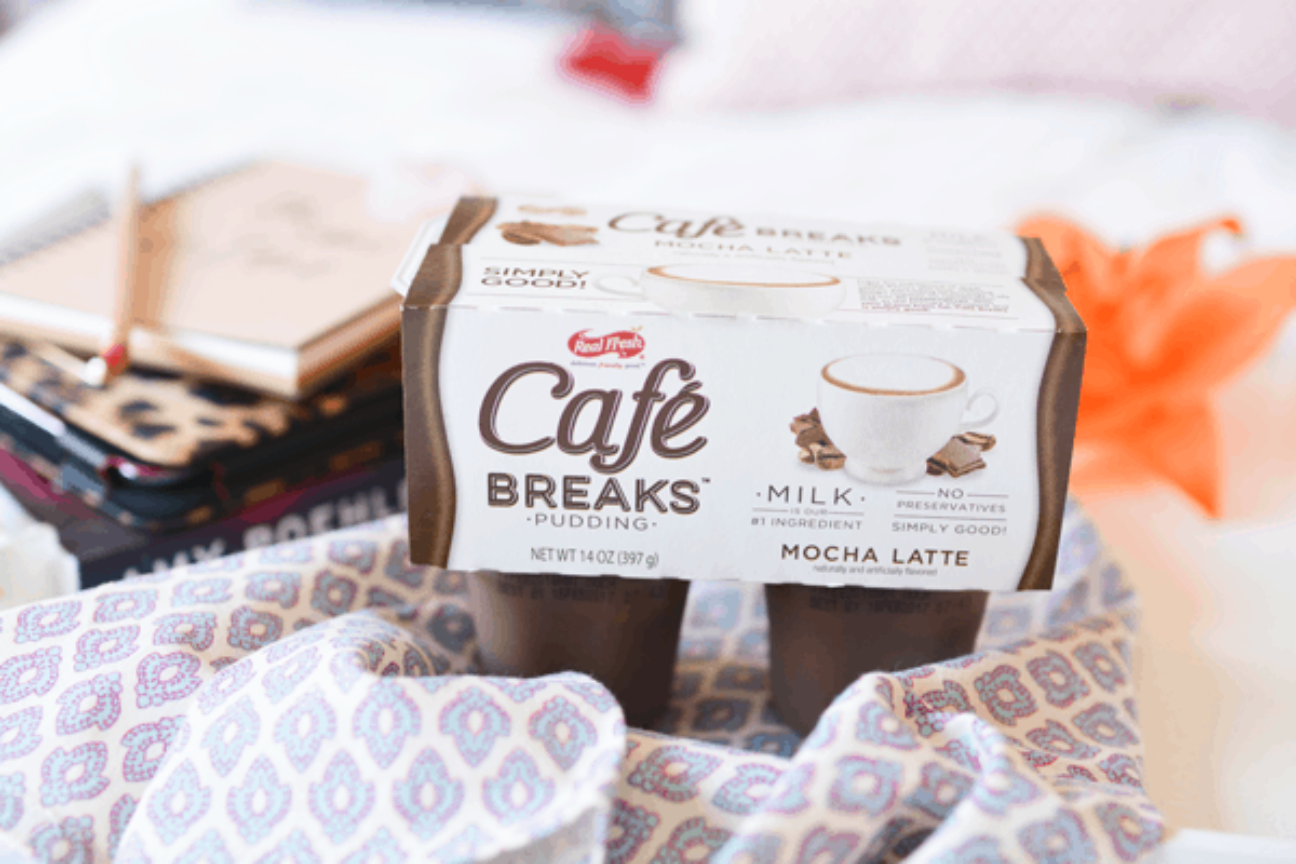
> How wide is the cardboard pudding package from the gripper's point of view (cm)?
12.8
> what depth is the cardboard pudding package at
(in cm)
26.6
